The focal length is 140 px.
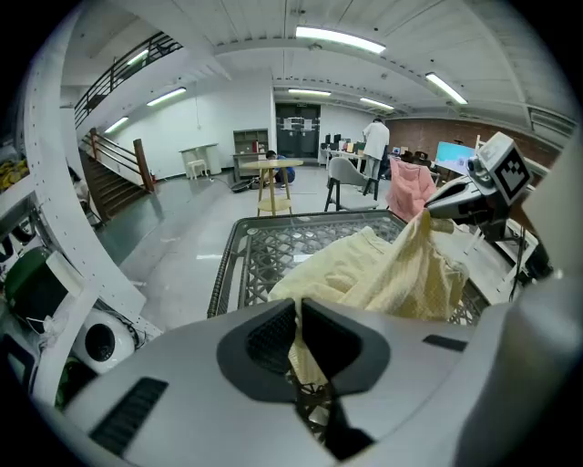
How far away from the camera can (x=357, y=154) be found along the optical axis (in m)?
2.717

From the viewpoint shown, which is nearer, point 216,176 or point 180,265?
point 180,265

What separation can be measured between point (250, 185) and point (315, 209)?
1543mm

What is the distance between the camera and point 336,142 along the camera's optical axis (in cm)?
383.7

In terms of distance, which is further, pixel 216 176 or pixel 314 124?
pixel 314 124

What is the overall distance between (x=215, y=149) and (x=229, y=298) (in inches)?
148.02

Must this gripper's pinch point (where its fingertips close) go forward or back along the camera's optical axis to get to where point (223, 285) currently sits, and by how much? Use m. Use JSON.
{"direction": "forward", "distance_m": 0.133}

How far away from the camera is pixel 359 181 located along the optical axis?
130.6 centimetres

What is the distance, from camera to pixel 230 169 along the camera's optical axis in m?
3.295

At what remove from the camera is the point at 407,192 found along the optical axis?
3.705ft

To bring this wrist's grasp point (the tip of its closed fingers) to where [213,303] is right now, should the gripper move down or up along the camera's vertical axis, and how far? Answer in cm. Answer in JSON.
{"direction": "down", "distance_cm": 7.2}

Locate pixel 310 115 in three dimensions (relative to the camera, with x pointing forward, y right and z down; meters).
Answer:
(4.297, 0.623, -4.467)

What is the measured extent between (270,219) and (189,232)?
1612 mm

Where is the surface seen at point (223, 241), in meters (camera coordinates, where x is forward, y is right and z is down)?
(1.404, -0.766, 0.098)

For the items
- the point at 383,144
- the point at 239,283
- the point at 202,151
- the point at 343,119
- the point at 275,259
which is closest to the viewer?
the point at 239,283

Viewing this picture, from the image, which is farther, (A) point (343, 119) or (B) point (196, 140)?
(A) point (343, 119)

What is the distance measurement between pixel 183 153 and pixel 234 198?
7.072 feet

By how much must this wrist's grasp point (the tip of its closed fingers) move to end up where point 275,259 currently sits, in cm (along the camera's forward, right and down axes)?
(20.7, -5.1, 1.1)

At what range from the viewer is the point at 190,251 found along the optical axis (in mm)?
1234

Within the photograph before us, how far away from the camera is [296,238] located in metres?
0.382

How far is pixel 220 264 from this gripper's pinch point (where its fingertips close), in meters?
0.241

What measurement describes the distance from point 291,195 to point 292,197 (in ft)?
0.279

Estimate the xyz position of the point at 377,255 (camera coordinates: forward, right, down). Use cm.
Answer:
(24.4, 16.4, 4.6)

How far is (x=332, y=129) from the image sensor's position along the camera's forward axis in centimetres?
442.5

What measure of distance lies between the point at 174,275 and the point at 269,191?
7.106 ft

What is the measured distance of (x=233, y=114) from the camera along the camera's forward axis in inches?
103.71

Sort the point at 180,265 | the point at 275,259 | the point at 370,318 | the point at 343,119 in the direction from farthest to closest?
1. the point at 343,119
2. the point at 180,265
3. the point at 275,259
4. the point at 370,318
